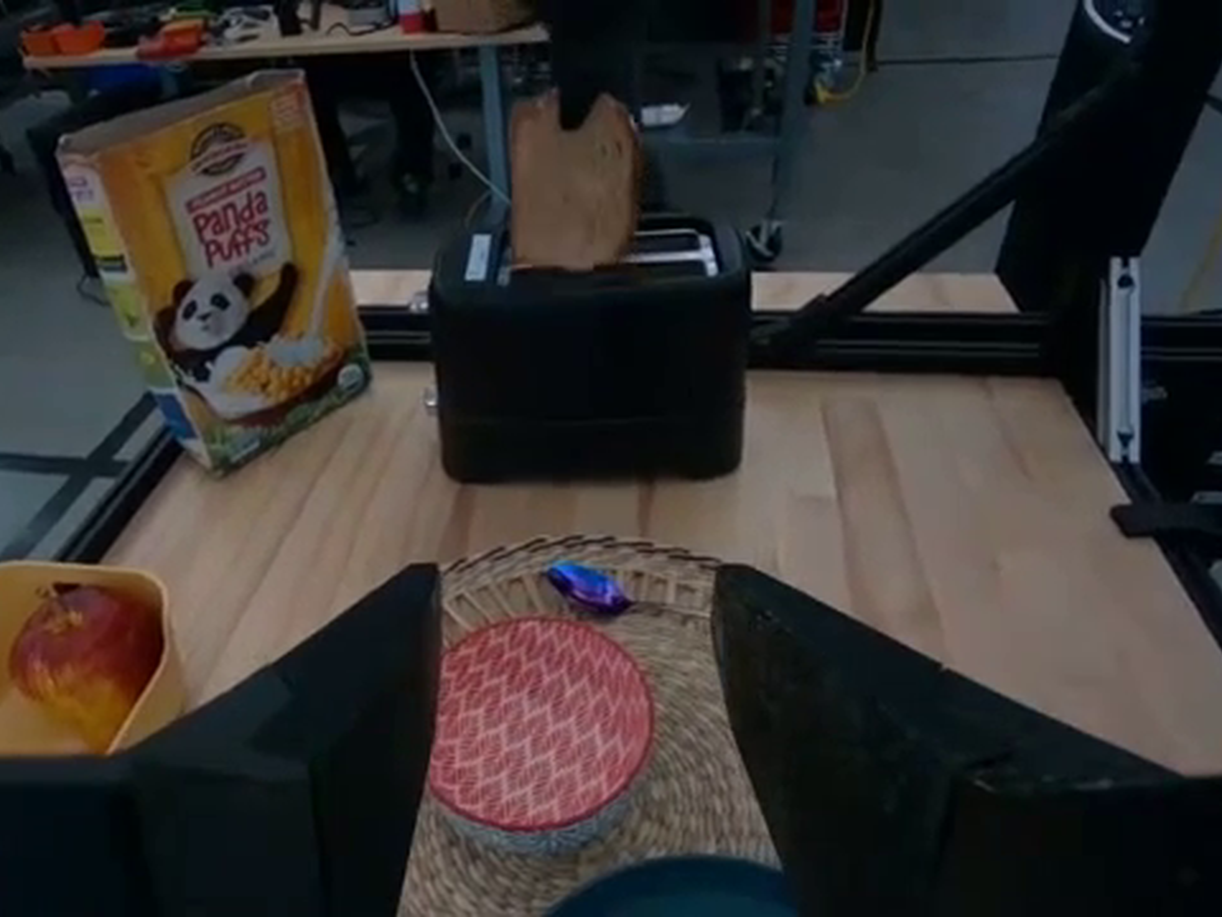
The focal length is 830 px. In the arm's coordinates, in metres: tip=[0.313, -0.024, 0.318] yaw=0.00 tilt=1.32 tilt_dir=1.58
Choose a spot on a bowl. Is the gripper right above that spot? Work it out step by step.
Bowl: at (538, 727)
Going straight down, the gripper lands: below the picture
Offset right in the picture ≈ -0.013 m
Offset up in the picture ≈ 0.173 m
Picture right, in the arm's axes = (cos(yaw), sin(yaw)) = (cos(0.00), sin(0.00)) = (1.000, 0.000)
Picture up, in the arm's axes = (-sin(yaw), cos(yaw)) = (0.000, 1.000)
Move = offset right * picture right + offset up * picture up = -0.013 * (1.000, 0.000) + 0.173 * (0.000, 1.000) = (-0.013, 0.173) m
Target = tip + move = (0.313, -0.024) + (-0.013, 0.173) = (0.300, 0.149) m
Length of the move = sqrt((-0.013)^2 + 0.173^2) = 0.173 m
Lined up (within 0.02 m)? 0.173 >= 0.02, so no
